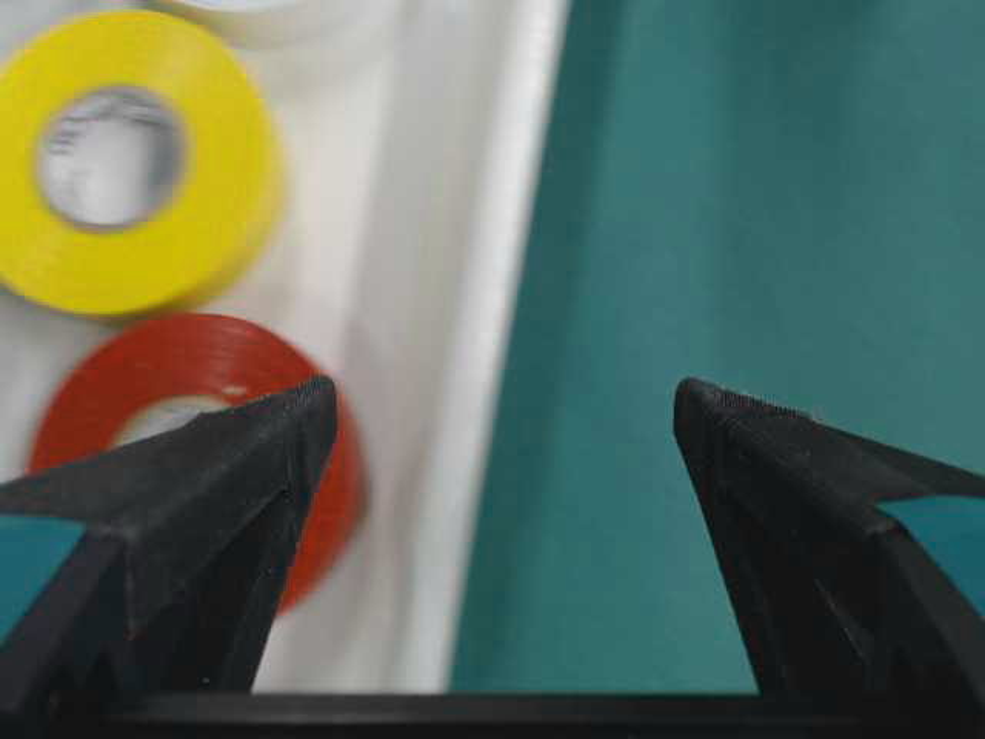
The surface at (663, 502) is 0.0cm above the tabletop.
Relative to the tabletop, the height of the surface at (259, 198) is 1.6cm.
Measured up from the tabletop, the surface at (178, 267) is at 1.8cm.
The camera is 23.4cm above the tabletop.
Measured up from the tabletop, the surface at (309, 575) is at 1.5cm.
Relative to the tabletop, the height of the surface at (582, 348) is 0.0cm.
